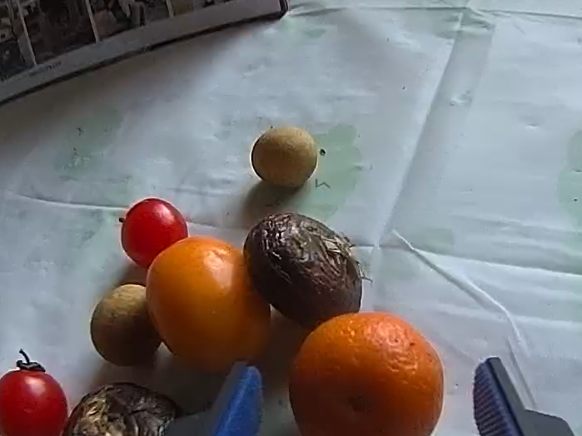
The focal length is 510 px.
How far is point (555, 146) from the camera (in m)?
0.199
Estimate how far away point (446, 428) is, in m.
0.133
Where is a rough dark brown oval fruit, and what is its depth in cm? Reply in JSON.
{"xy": [302, 266], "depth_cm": 13.9}
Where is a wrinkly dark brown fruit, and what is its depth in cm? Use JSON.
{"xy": [113, 429], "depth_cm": 12.2}
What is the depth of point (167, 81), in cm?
29.4
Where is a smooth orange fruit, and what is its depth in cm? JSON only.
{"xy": [206, 304], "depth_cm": 13.7}
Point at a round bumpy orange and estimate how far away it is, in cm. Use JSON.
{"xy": [365, 389], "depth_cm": 11.2}
